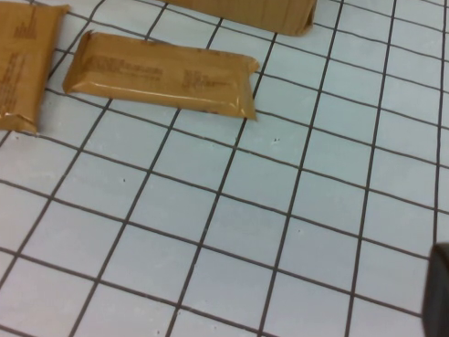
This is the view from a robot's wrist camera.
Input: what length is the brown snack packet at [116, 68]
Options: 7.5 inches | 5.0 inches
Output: 5.0 inches
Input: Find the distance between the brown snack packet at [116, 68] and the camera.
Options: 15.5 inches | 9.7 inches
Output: 15.5 inches
